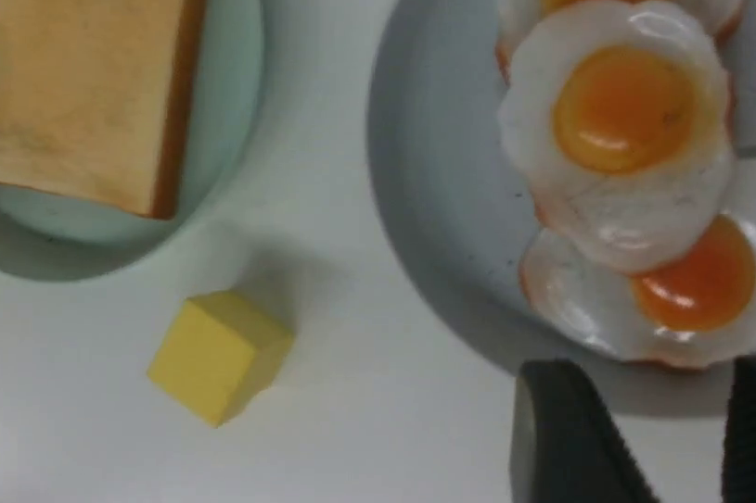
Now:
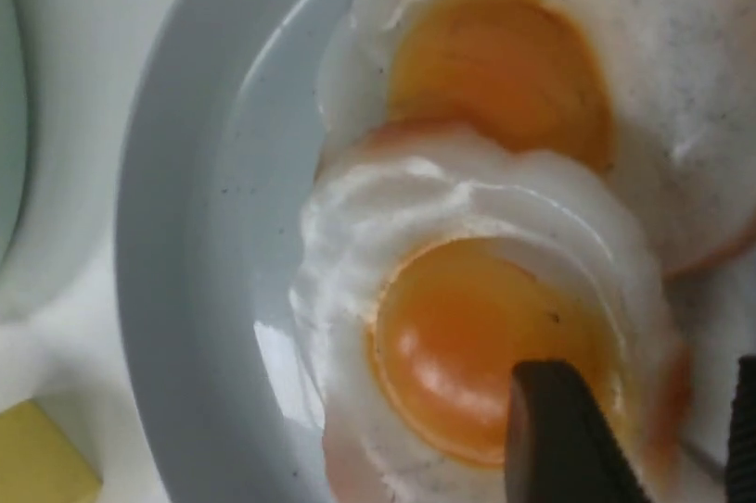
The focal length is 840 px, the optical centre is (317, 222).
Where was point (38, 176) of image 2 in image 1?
[259, 118]
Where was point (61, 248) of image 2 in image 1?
[275, 166]
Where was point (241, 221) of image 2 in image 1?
[438, 97]
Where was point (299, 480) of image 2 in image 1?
[483, 263]
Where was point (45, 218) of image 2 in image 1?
[263, 147]
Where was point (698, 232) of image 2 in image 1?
[721, 20]
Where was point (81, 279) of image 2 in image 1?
[291, 184]
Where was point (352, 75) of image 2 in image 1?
out of view
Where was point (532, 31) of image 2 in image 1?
out of view
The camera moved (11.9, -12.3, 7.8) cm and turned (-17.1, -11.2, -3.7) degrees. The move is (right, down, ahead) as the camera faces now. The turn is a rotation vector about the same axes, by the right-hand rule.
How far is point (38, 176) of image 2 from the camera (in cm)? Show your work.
Match in image 1: (259, 118)
Lens distortion: small
With the camera's turn undone = (259, 118) rotated by (17.1, 11.2, 3.7) degrees = (443, -156)
Parallax in x = 443 − 38 = 405 px
Pixels from centre = 443 − 317 = 126 px
Depth = (focal length × move right − pixels from centre × move ahead) / parallax = (840 × 11.9 − 126 × 7.8) / 405 = (9996 − 982.8) / 405 = 9013.2 / 405 = 22.3 cm
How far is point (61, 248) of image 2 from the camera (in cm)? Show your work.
Match in image 1: (275, 166)
Lens distortion: small
With the camera's turn undone = (275, 166) rotated by (17.1, 11.2, 3.7) degrees = (457, -99)
Parallax in x = 457 − 61 = 396 px
Pixels from centre = 457 − 317 = 140 px
Depth = (focal length × move right − pixels from centre × move ahead) / parallax = (840 × 11.9 − 140 × 7.8) / 396 = (9996 − 1092) / 396 = 8904 / 396 = 22.5 cm
